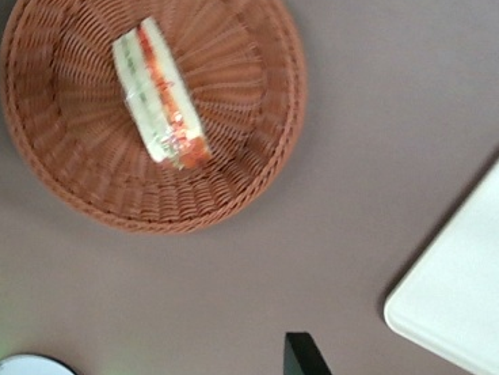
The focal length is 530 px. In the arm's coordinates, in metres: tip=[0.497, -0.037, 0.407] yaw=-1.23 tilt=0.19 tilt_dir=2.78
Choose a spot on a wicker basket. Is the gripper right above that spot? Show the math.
Wicker basket: at (53, 125)
Spot straight below the gripper: (231, 100)
Error right in the picture ≈ -0.185 m
Error up in the picture ≈ -0.026 m
Picture right, in the arm's axes = (cos(yaw), sin(yaw)) = (cos(-1.23), sin(-1.23)) = (0.334, -0.942)
Picture up, in the arm's axes = (-sin(yaw), cos(yaw)) = (0.942, 0.334)
Move = error right × picture right + error up × picture up = -0.185 × (0.334, -0.942) + (-0.026) × (0.942, 0.334) = (-0.086, 0.166) m
New position = tip + move = (0.497, -0.037) + (-0.086, 0.166) = (0.411, 0.129) m
Length of the move = √((-0.086)² + 0.166²) = 0.187 m
Lined up (within 0.02 m)? 0.187 ≥ 0.02, so no
